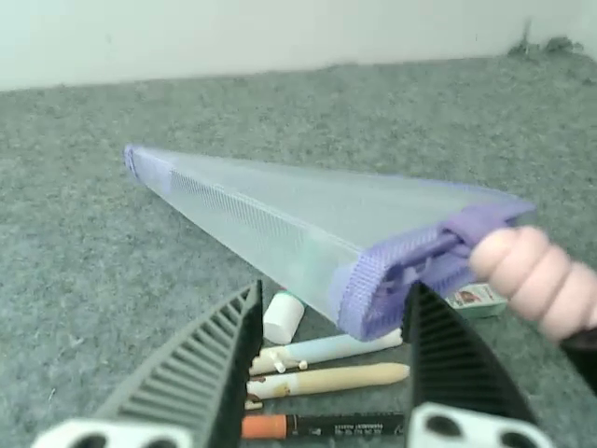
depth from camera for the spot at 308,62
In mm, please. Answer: 495 millimetres from the camera.
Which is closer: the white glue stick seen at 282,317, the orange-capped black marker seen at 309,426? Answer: The orange-capped black marker sits closer.
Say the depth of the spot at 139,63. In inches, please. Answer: The depth is 16.5 inches.
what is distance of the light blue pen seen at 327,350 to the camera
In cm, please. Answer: 23.3 centimetres, roughly.
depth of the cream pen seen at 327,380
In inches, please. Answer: Somewhere near 8.7 inches.
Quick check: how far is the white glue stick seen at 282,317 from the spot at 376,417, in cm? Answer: The distance is about 6.9 centimetres.
